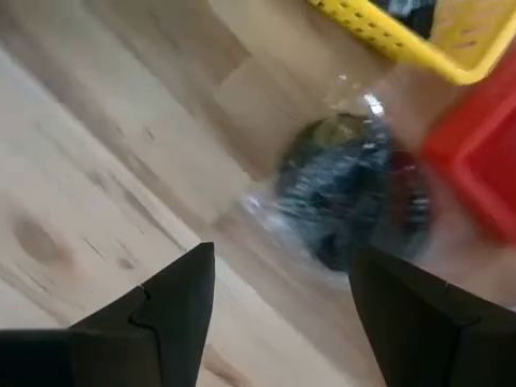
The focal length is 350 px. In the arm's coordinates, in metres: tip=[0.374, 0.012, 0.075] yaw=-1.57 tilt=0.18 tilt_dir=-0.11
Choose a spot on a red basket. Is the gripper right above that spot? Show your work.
Red basket: pixel (506, 161)
Spot straight below the gripper: (270, 201)
Gap right in the picture ≈ 0.130 m
Gap up in the picture ≈ 0.021 m
Picture right, in the arm's axes = (cos(yaw), sin(yaw)) = (cos(-1.57), sin(-1.57)) = (0.001, -1.000)
Picture up, in the arm's axes = (-sin(yaw), cos(yaw)) = (1.000, 0.001)
Move = gap right × picture right + gap up × picture up = 0.130 × (0.001, -1.000) + 0.021 × (1.000, 0.001) = (0.021, -0.130) m
Target = tip + move = (0.374, 0.012) + (0.021, -0.130) = (0.395, -0.118) m
Distance to move = √(0.021² + (-0.130)²) = 0.132 m
Lined up (within 0.02 m)? 0.132 ≥ 0.02, so no
